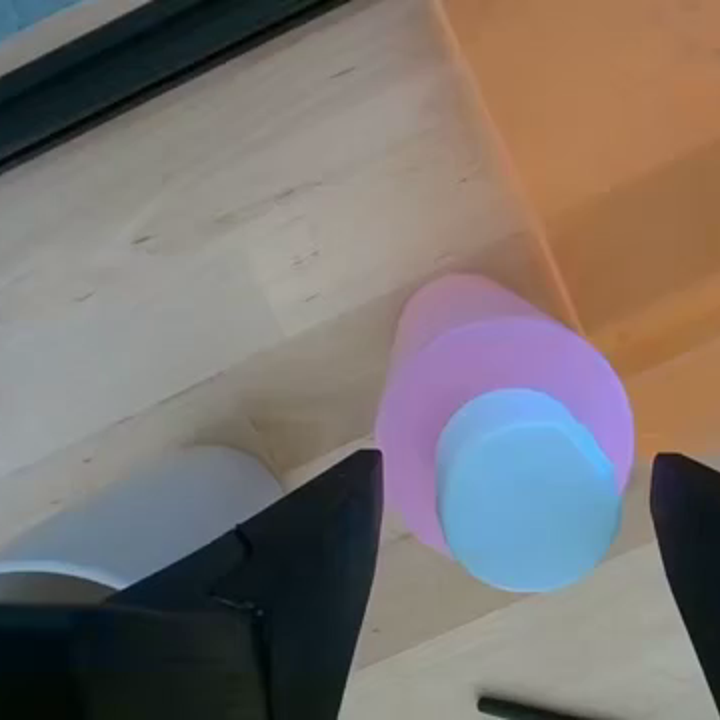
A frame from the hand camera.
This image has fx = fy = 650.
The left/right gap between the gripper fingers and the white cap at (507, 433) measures 0.3 centimeters left.
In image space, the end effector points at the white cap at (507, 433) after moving up.
